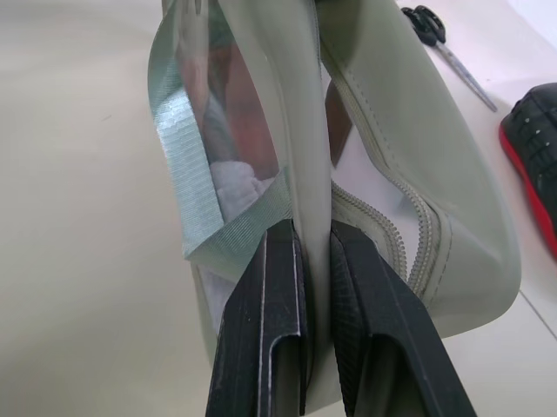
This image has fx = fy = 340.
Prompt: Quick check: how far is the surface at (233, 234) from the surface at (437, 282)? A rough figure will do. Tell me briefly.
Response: Estimated: 0.06 m.

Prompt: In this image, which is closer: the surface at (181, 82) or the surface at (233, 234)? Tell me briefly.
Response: Looks like the surface at (233, 234).

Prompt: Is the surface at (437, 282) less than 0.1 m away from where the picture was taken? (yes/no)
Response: yes

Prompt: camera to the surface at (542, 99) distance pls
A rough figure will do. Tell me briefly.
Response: The surface at (542, 99) sits about 0.33 m away.

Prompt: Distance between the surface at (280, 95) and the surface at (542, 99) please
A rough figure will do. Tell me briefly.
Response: 0.37 m or so.

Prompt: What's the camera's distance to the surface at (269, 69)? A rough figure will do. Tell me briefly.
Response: It's about 0.09 m away.

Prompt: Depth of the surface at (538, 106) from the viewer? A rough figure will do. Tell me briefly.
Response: It's 0.33 m away.

